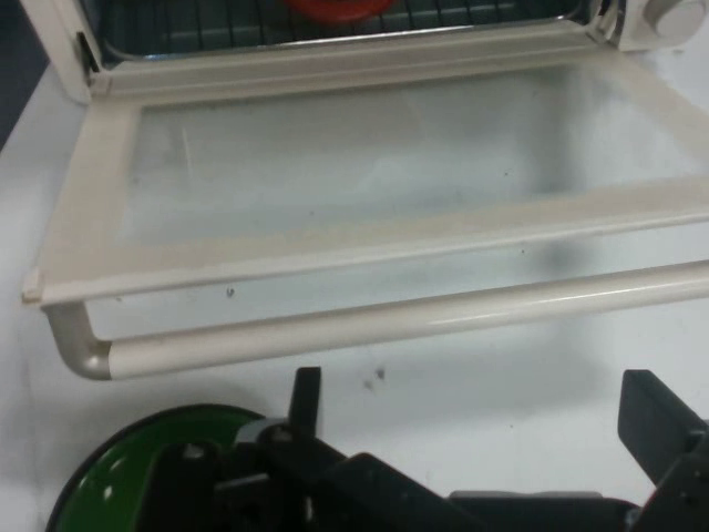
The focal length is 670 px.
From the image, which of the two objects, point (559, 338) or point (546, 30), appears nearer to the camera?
point (559, 338)

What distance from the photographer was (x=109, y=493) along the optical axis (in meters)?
0.38

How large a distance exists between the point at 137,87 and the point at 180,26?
0.07 m

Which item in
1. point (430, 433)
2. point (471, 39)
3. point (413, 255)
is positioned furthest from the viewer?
point (471, 39)

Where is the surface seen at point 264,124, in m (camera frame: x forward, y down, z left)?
(0.540, -0.113, 0.073)

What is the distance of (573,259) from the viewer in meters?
0.50

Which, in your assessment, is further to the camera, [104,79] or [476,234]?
[104,79]

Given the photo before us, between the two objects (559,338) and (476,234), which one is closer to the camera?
(476,234)

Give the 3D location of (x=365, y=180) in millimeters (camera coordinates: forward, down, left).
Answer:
(522, -67, -8)

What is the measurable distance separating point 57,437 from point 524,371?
30.7 cm

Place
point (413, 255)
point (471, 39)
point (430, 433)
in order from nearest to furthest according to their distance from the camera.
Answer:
point (413, 255) < point (430, 433) < point (471, 39)

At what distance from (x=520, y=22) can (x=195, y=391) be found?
380 mm

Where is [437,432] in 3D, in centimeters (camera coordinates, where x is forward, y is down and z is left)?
(43.6, 10.9, -5.3)

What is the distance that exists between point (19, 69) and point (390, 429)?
1.371ft

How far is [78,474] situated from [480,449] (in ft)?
0.79

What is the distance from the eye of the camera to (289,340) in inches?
13.61

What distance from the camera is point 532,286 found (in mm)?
365

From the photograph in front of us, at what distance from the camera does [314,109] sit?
1.799 feet

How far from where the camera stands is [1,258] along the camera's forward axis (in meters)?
0.48

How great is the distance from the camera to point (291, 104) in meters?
0.55

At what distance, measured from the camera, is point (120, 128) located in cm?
44.9

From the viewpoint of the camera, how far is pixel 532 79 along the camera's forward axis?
570 mm

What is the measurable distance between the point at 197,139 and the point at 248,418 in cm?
24.6
